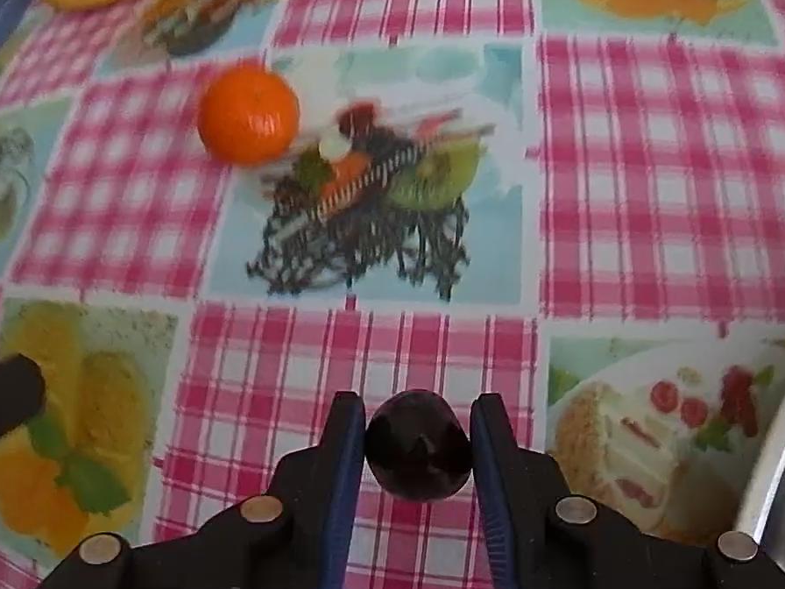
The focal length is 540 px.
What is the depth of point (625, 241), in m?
0.171
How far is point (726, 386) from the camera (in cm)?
14.4
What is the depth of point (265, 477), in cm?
16.0
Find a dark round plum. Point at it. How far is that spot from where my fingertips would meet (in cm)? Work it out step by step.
Where the fingertips would meet: pixel (415, 414), depth ≈ 12.9 cm
Dark round plum: pixel (418, 444), depth ≈ 11.3 cm
Ahead = object depth - fingertip depth = 11.3 - 12.9 = -1.6 cm
Right of the fingertips ≈ 0.1 cm
Down from the fingertips ≈ 0.3 cm
Total distance = sqrt(ahead^2 + right^2 + down^2) = sqrt((-1.6)^2 + 0.1^2 + 0.3^2) = 1.6 cm
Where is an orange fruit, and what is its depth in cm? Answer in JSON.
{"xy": [248, 116], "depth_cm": 18.5}
